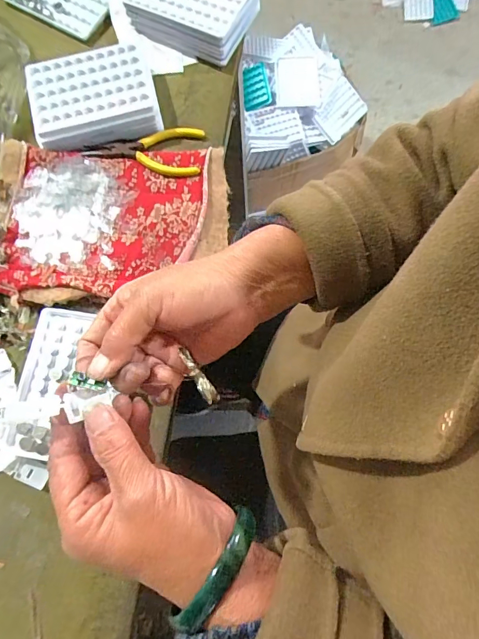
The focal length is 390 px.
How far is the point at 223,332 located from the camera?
0.885 ft

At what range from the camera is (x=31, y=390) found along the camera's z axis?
0.360m

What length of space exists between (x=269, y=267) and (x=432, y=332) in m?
0.113

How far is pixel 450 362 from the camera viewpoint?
187mm

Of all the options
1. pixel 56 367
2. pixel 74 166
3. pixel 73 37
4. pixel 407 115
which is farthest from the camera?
pixel 407 115

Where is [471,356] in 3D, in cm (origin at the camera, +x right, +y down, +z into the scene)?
(11.0, 1.7, 18.2)

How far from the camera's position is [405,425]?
0.202 meters

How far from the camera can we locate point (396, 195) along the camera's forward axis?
27.9 cm

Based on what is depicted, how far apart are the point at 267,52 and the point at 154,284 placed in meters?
0.844

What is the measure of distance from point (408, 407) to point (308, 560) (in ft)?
0.360

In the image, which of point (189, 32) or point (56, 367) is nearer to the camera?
point (56, 367)

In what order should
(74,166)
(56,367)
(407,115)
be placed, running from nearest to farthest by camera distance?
(56,367) < (74,166) < (407,115)

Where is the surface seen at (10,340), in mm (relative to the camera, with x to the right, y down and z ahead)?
(-221, 20, 393)

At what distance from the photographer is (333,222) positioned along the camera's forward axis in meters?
0.263

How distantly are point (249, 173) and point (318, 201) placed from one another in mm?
659

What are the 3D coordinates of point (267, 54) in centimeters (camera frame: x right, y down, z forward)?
(6.2, -57.8, 85.8)

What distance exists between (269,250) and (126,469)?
157mm

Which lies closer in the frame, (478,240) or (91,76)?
(478,240)

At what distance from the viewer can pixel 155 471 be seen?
22.0cm

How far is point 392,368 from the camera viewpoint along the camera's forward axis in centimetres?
20.1

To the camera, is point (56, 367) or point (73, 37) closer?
point (56, 367)

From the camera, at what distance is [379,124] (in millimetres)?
1229

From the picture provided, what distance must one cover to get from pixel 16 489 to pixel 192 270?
0.273m
